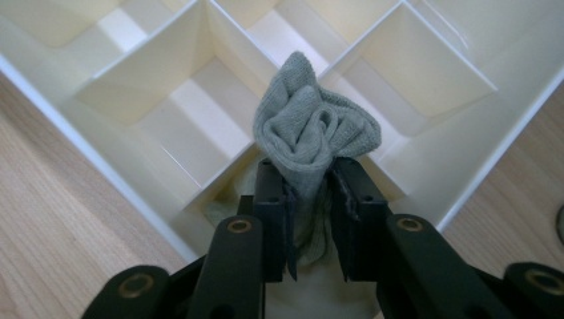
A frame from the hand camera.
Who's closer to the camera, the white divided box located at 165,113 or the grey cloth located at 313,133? the grey cloth
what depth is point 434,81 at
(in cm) approximately 14.3 centimeters
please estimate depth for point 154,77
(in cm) approximately 13.4 centimeters
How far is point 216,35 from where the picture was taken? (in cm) approximately 13.6 centimeters
